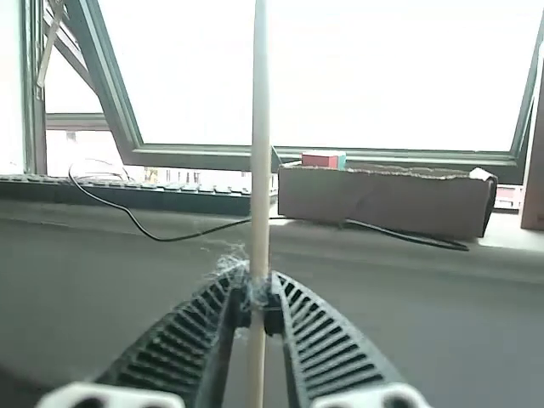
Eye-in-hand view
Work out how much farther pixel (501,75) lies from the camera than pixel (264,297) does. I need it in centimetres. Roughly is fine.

49 cm

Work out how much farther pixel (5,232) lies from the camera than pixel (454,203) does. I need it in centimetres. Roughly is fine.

22 cm

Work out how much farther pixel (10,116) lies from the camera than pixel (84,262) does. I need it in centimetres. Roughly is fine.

14 cm

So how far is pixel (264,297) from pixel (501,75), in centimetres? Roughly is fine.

64 cm

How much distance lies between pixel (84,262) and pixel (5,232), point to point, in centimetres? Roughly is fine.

13 cm

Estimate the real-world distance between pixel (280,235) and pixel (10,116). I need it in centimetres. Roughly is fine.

55 cm

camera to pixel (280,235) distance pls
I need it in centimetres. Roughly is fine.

37 cm

